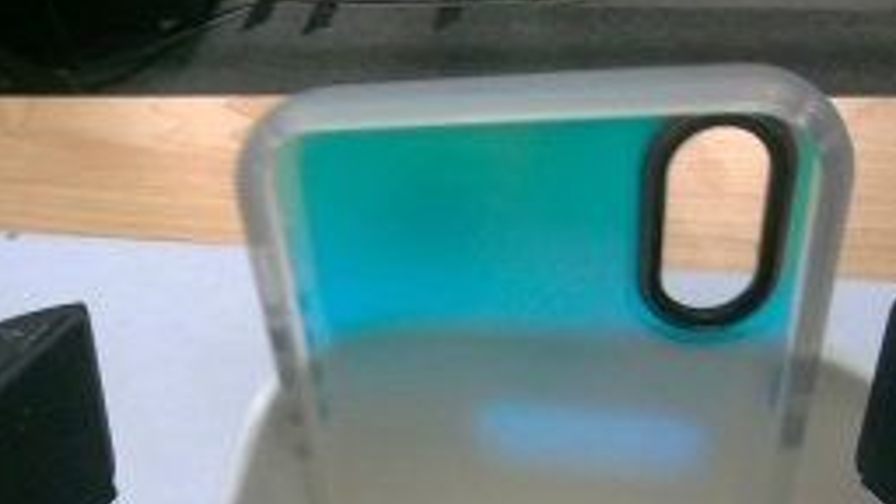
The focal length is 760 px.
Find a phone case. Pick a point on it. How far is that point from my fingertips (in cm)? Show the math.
Where the fingertips would meet: pixel (489, 387), depth ≈ 11.2 cm
Phone case: pixel (551, 418), depth ≈ 11.9 cm
Forward = object depth - fingertip depth = 11.9 - 11.2 = 0.7 cm
Right of the fingertips ≈ 1.0 cm
Down from the fingertips ≈ 0.5 cm
Straight-line distance = √(forward² + right² + down²) = √(0.7² + 1.0² + 0.5²) = 1.3 cm
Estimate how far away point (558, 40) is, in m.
1.384
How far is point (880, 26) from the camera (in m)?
1.267
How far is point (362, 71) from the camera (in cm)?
143.2
